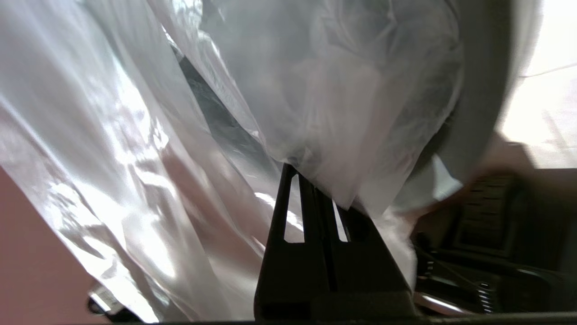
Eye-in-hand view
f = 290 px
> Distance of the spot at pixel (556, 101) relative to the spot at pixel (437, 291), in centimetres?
~29.7 cm
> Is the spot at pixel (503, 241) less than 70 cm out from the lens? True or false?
true
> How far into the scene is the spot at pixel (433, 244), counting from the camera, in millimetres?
~500 mm
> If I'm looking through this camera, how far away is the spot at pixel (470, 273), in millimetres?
~410 mm
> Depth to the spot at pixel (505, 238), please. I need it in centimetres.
~42.8 cm
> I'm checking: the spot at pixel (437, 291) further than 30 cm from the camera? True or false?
true
